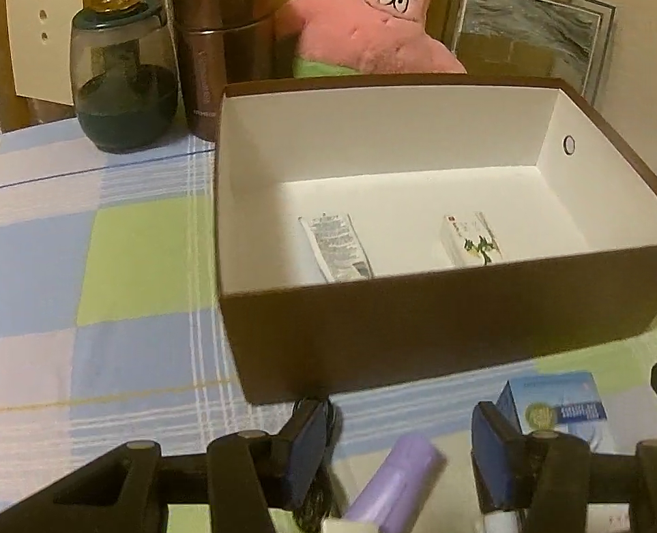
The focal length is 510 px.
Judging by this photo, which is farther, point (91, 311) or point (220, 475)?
point (91, 311)

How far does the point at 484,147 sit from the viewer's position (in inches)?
20.28

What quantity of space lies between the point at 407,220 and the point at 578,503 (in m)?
0.418

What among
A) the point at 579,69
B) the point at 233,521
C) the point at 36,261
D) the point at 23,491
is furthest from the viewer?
the point at 579,69

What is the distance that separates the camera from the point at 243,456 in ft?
0.306

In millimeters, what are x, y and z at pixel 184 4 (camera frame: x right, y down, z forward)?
(-154, -265, 459)

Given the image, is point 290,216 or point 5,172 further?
point 5,172

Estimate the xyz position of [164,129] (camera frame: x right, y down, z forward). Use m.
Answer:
(-0.195, -0.159, 0.562)

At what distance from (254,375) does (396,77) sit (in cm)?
29.4

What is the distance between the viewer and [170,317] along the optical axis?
1.300 feet

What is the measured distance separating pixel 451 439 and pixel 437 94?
313 millimetres

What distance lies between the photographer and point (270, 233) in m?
0.460

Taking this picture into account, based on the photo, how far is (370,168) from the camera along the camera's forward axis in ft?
1.683

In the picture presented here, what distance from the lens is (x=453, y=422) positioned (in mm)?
336

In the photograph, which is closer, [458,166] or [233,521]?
[233,521]

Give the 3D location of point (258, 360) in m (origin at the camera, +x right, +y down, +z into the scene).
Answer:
(-0.043, 0.056, 0.304)

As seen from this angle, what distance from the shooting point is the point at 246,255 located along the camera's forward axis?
440mm

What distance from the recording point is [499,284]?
0.287 meters

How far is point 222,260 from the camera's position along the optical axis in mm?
285

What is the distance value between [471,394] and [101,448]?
0.882ft

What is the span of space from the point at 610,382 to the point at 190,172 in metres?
0.451

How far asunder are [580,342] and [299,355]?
0.225 m

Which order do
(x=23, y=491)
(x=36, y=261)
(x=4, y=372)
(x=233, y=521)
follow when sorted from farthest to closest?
1. (x=36, y=261)
2. (x=4, y=372)
3. (x=23, y=491)
4. (x=233, y=521)
